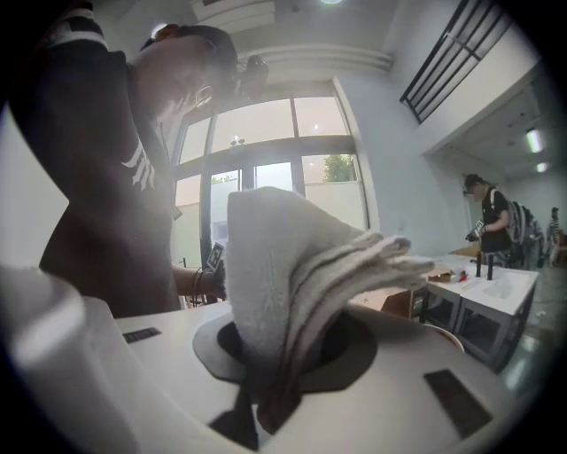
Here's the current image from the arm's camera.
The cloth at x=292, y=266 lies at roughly 3 inches from the camera.
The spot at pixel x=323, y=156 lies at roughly 78 inches from the camera.
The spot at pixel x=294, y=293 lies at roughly 3 inches from the camera.
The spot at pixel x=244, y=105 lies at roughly 90 inches from the camera.
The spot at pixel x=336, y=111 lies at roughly 82 inches from the camera.
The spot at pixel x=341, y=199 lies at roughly 73 inches from the camera.
